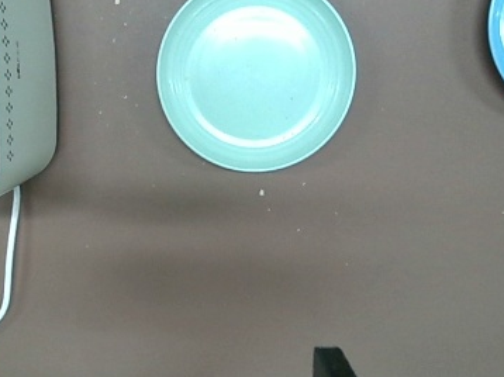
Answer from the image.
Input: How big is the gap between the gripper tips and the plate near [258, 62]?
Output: 44 cm
